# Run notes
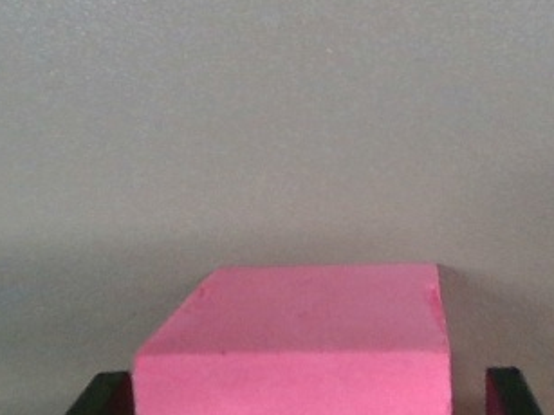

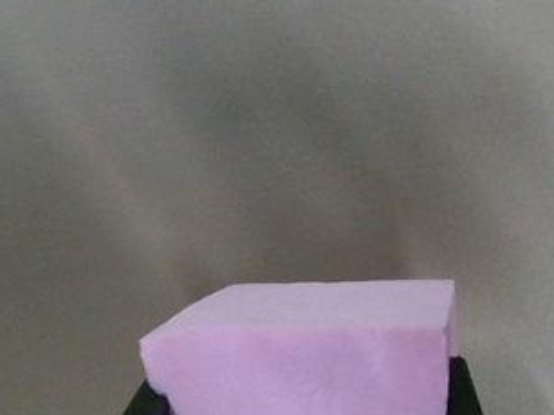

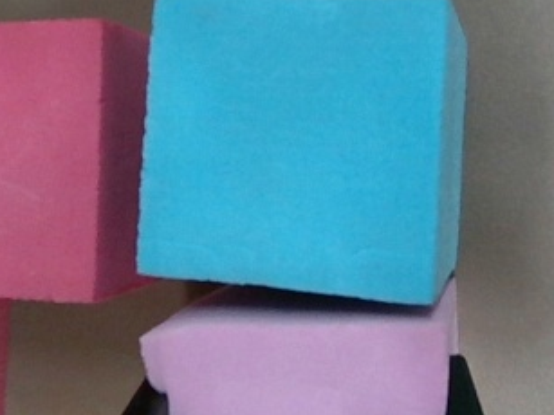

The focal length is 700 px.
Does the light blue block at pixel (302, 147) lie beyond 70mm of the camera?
Yes.
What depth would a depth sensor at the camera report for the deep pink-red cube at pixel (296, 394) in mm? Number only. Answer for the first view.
134
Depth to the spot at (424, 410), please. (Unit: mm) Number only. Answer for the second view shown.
128
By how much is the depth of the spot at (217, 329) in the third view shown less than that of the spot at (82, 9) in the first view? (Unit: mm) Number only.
51
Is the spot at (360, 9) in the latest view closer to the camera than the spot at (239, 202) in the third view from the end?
Yes.
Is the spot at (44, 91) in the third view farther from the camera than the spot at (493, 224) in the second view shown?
No.
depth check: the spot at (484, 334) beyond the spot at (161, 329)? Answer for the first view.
Yes.
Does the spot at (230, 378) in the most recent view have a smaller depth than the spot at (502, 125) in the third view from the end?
Yes.
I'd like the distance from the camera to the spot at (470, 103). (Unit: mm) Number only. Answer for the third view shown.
181
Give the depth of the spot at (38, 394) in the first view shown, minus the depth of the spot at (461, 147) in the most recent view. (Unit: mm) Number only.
36
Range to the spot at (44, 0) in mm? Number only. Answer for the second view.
287
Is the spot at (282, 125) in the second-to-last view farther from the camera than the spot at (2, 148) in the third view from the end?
Yes.
